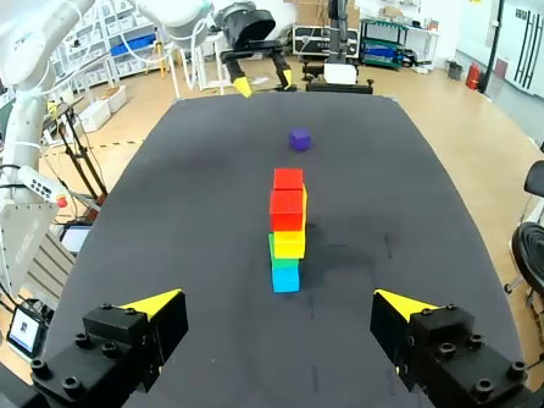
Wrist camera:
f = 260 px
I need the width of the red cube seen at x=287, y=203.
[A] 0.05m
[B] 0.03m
[B] 0.03m
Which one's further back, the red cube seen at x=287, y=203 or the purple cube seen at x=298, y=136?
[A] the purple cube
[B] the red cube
[A] the purple cube
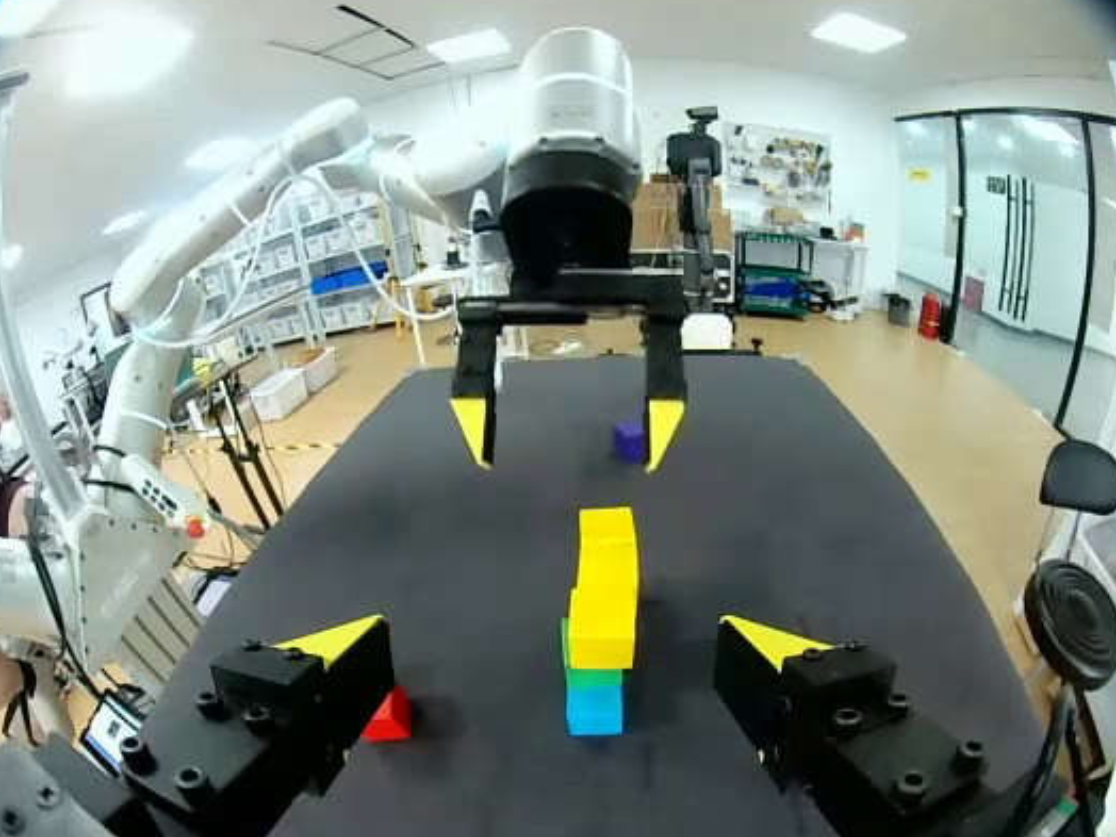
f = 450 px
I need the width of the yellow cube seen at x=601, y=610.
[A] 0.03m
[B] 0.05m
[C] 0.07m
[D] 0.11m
[A] 0.03m
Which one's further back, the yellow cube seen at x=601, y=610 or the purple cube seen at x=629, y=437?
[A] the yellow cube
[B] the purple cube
[B] the purple cube
